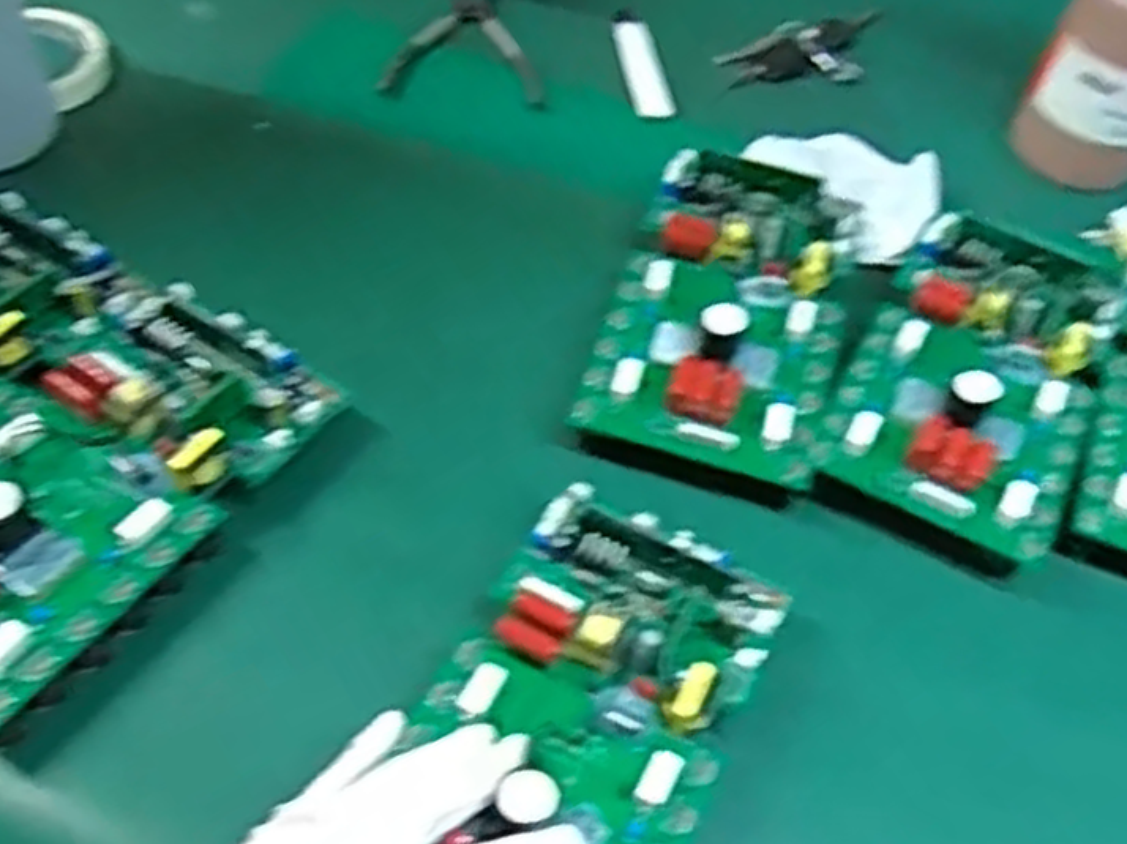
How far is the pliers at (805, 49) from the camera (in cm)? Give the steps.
Edge pixels: (714, 64), (876, 12)
Actual size across the line of sight ≈ 12.5 cm
Size in the image = √((876 − 714)² + (64 − 12)²) = 170 px
Focal length ≈ 1150 px
Distance = focal length × actual size ÷ size in the image = 1150 × 12.5 ÷ 170 = 84.6 cm
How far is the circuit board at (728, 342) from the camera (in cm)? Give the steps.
Edge pixels: (770, 166), (685, 462)
Actual size across the line of sight ≈ 17.2 cm
Size in the image = √((770 − 685)² + (462 − 166)²) = 308 px
Distance = focal length × actual size ÷ size in the image = 1150 × 17.2 ÷ 308 = 64.2 cm
